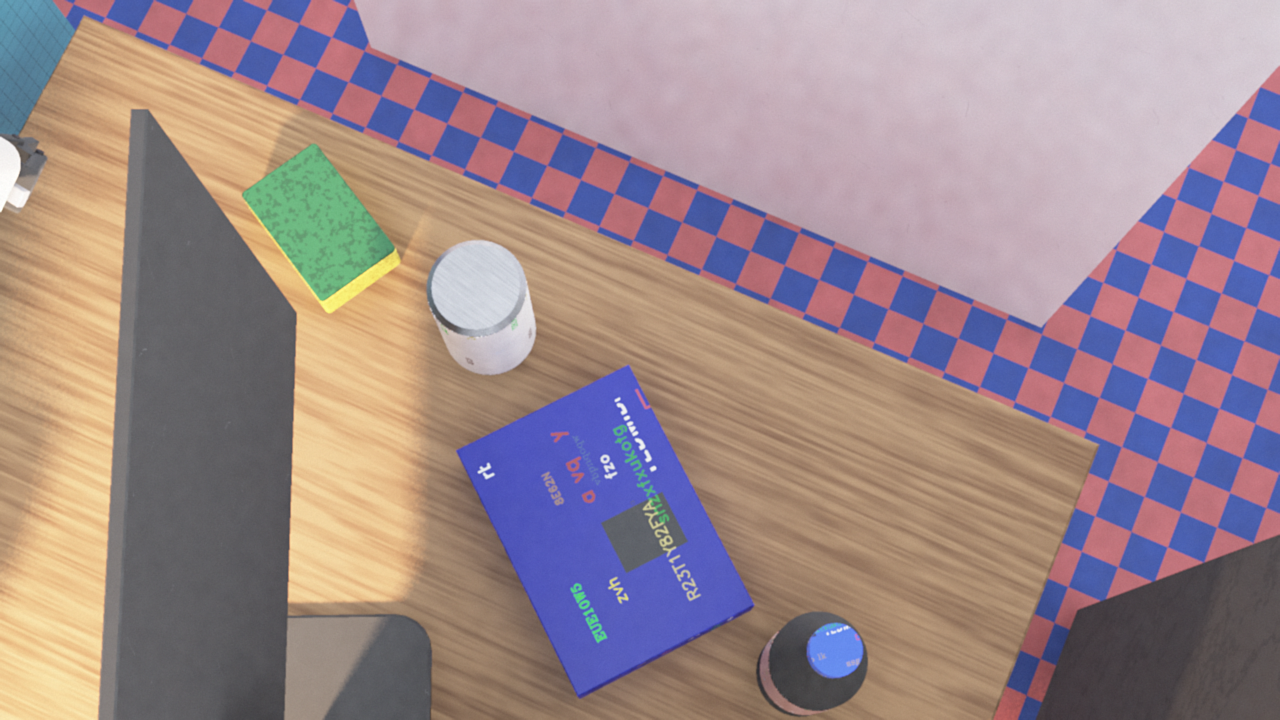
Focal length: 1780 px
Looking through the camera, the box @ [605, 531] is about 47.8 inches away.
Of the sponge @ [321, 227] and the box @ [605, 531], the bigger one in real life is the box.
distance from the box @ [605, 531] to the can @ [482, 306] is roughly 7.0 inches
The bottle @ [812, 664] and the sponge @ [321, 227] sit about 19.3 inches from each other.
The can @ [482, 306] has a depth from the camera of 45.8 inches.
